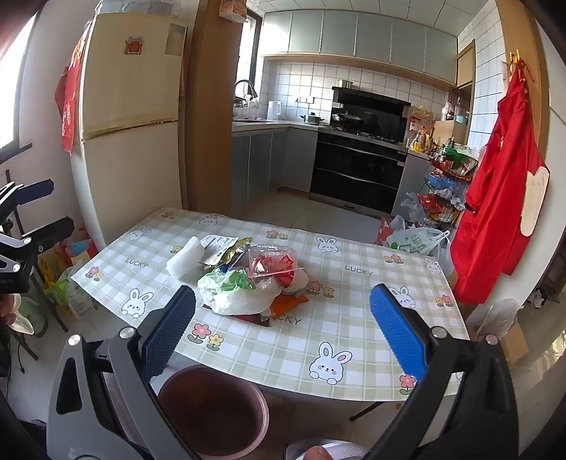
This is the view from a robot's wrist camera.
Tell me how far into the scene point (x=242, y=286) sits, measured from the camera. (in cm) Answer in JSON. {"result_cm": 41.3}
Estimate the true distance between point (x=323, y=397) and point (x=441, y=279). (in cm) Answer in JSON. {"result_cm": 60.1}
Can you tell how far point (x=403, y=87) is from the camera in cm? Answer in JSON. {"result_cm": 185.4}
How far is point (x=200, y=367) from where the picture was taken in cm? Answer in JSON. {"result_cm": 41.6}
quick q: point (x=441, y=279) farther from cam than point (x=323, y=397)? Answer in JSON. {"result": true}
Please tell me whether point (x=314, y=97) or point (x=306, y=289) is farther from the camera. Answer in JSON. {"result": "point (x=314, y=97)"}
